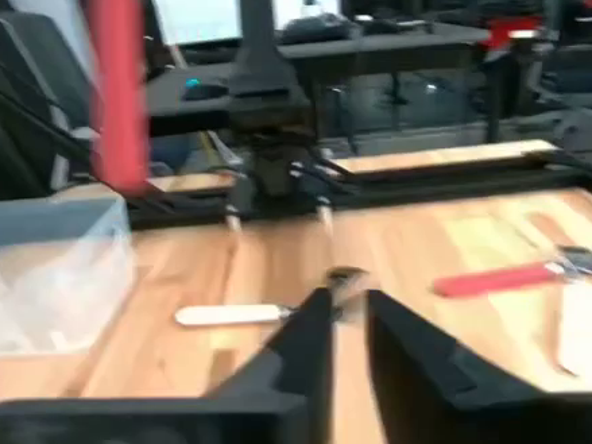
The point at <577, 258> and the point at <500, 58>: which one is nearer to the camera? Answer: The point at <577, 258> is closest.
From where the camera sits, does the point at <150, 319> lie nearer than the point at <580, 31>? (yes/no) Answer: Yes.
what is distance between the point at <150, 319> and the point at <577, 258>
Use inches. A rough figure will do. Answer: They're about 15 inches apart.
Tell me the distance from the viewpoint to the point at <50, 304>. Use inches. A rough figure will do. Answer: Somewhere near 13 inches.
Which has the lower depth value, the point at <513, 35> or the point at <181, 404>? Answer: Pretty sure it's the point at <181, 404>.
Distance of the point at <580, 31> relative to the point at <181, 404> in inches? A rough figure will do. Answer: They're about 92 inches apart.
